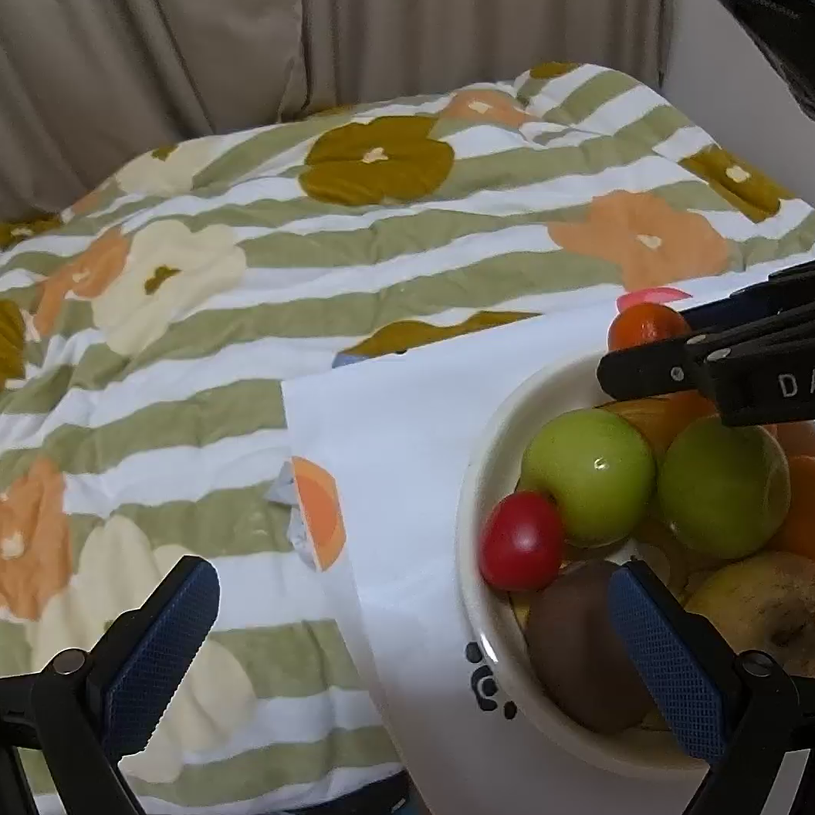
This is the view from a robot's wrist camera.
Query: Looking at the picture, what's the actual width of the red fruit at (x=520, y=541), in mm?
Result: 30 millimeters
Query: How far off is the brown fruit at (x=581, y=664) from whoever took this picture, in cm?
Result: 13.5 centimeters
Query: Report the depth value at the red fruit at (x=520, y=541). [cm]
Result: 15.4 centimeters
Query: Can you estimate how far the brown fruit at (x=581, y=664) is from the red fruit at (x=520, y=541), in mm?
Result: 48 millimeters
